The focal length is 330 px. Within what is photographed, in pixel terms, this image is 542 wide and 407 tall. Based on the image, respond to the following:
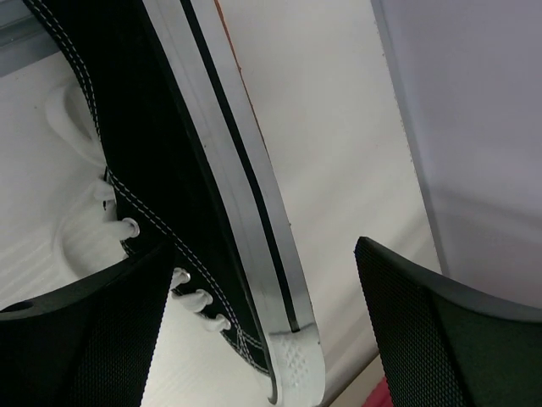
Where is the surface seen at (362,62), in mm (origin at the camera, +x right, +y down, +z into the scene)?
(69, -109, 251)

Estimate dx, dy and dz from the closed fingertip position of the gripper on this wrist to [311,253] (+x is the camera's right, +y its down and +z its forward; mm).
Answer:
(34, 19, 109)

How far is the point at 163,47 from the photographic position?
113mm

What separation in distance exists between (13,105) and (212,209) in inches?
3.94

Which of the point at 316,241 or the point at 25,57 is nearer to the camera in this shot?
the point at 25,57

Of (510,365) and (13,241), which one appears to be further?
(13,241)

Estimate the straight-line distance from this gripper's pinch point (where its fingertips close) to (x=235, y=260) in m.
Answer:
0.017

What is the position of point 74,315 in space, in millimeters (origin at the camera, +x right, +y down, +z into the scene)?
(-44, 24, 73)

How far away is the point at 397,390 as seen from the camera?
0.105 metres

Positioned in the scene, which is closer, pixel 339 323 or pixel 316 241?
pixel 316 241

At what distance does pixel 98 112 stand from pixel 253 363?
136 mm

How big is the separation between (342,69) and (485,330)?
0.218m

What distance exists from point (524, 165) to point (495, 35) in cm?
10.5

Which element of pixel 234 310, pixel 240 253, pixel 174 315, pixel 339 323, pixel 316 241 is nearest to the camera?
pixel 240 253

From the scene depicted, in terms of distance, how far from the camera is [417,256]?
337 mm

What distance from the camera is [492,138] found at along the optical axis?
0.876 ft

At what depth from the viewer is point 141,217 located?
5.89 inches

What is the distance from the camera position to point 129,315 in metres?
0.102

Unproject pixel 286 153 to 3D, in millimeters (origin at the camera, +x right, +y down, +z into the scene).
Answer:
(10, -36, 228)

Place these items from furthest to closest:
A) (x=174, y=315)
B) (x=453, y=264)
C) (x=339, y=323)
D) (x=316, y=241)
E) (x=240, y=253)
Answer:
(x=453, y=264) > (x=339, y=323) > (x=316, y=241) > (x=174, y=315) > (x=240, y=253)

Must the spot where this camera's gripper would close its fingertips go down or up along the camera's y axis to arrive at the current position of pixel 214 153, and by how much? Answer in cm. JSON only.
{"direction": "up", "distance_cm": 3.7}

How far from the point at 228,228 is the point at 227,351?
0.135m

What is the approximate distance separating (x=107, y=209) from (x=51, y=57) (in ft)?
0.235

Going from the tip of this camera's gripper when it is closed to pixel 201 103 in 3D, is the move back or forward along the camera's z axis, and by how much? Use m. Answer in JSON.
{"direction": "back", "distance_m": 0.031}

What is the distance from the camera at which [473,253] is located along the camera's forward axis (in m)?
0.358

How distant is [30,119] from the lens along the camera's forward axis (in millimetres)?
147

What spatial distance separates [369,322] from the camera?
31.3 cm
